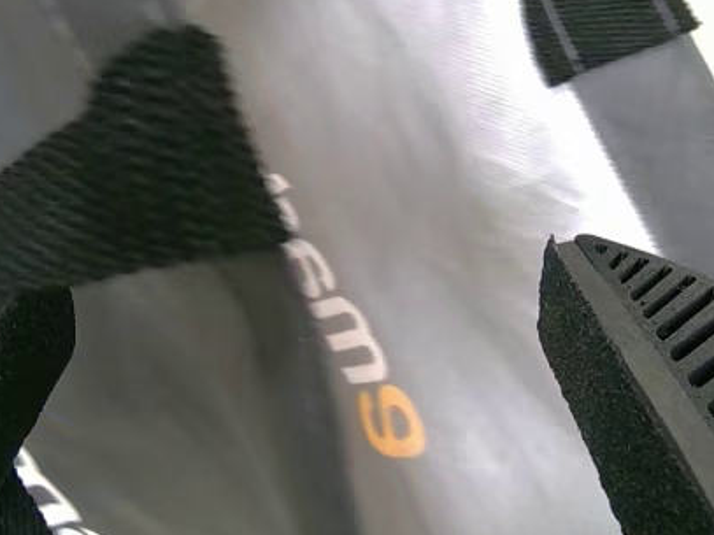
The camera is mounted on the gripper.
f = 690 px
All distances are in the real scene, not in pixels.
So how far is the spot at pixel (700,0) from the spot at pixel (665,2)? No need to be exact.
355 mm
So how far is the spot at pixel (576,130) from the spot at pixel (607,223)? No need to be exact.
28 mm
So how far is the spot at pixel (676,360) from the spot at pixel (534,104)? No need to be exact.
121 mm
Give me the range from the camera to the spot at pixel (576,130). No need to be exact.
186 mm
What's the camera's distance to the spot at pixel (676,360)? No need to be exact.
84 mm
Which would the camera see as farther away: the spot at pixel (665,2) or the spot at pixel (534,104)?
the spot at pixel (534,104)
Need depth of the spot at pixel (630,37) from the camera. No need to be exact.
170 mm
what's the gap in depth from the spot at pixel (607,223) to the spot at pixel (700,0)
No need to be exact.
267 mm
